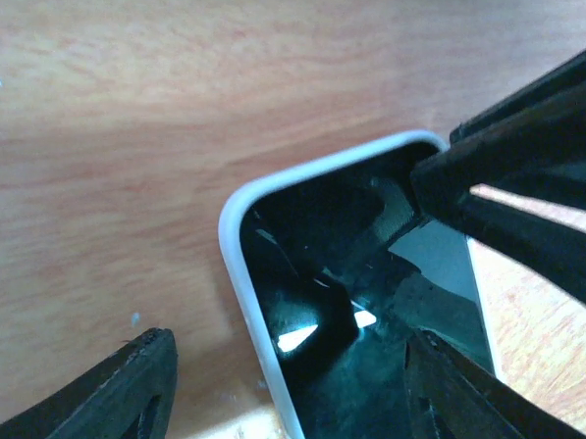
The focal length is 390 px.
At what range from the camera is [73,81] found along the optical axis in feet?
0.280

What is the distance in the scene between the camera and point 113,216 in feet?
0.298

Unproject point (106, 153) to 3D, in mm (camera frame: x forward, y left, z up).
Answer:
(89, 44, 16)

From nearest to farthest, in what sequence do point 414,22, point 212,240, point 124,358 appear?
point 124,358, point 212,240, point 414,22

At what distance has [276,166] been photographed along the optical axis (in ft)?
0.351

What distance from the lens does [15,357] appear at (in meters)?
0.085

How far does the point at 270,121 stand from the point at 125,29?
4.1cm

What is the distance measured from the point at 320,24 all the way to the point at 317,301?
78 mm

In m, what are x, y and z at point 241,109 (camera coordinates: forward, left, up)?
(0.102, 0.014, 0.029)

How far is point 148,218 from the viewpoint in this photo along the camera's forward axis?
9.4 cm

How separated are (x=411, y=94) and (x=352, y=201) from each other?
4.6 cm

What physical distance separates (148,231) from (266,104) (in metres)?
0.046

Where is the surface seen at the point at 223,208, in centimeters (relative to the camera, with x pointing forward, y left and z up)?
(10.1, 1.8, 0.3)

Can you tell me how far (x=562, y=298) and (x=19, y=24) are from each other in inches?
8.19

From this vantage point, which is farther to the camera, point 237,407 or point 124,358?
point 237,407

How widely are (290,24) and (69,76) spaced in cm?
5.8

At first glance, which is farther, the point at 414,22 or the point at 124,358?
the point at 414,22

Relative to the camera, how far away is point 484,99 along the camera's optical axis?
13.8 cm

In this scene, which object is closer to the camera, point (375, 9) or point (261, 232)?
point (261, 232)

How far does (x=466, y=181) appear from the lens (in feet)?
0.304

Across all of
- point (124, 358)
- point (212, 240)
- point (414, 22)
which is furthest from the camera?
point (414, 22)

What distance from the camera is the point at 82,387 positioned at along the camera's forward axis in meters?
0.065

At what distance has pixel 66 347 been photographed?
0.291 ft
